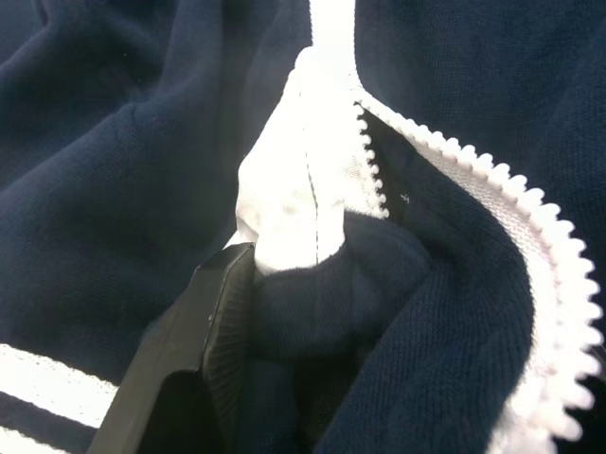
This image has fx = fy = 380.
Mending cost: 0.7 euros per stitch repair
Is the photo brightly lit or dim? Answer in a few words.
Brightly lit
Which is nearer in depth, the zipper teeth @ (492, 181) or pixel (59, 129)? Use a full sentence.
Between pixel (59, 129) and the zipper teeth @ (492, 181), the nearer to the camera turns out to be the zipper teeth @ (492, 181).
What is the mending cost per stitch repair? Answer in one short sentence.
The mending cost is 0.7 euros per stitch repair.
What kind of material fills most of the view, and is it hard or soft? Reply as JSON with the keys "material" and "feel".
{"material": "fabric", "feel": "soft"}
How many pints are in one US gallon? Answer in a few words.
Eight pints
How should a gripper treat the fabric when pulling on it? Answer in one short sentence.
Pull it gently and steadily so that the fabric and its fastening aren't damaged.
